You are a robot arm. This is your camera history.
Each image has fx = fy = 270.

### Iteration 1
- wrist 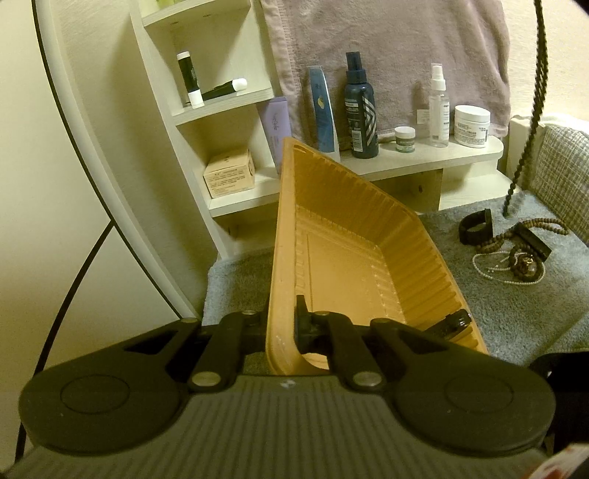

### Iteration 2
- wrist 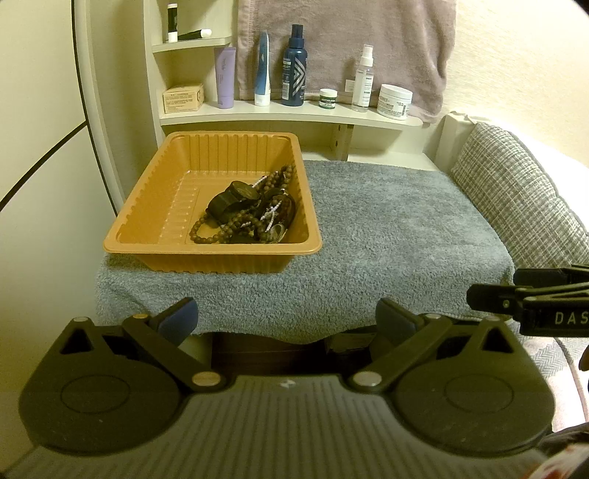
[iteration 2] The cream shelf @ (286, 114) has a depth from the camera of 0.421 meters.
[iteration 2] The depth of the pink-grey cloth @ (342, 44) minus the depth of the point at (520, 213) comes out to 0.064 meters.
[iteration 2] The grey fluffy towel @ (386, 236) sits 0.357 meters from the camera.
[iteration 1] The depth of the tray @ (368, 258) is 0.322 meters.
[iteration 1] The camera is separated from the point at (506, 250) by 0.296 meters.
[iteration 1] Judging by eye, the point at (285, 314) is 0.100 meters from the camera.
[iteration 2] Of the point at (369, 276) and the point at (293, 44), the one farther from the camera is the point at (293, 44).
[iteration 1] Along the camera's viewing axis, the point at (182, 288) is 0.557 meters out.
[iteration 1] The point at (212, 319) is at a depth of 0.325 meters.
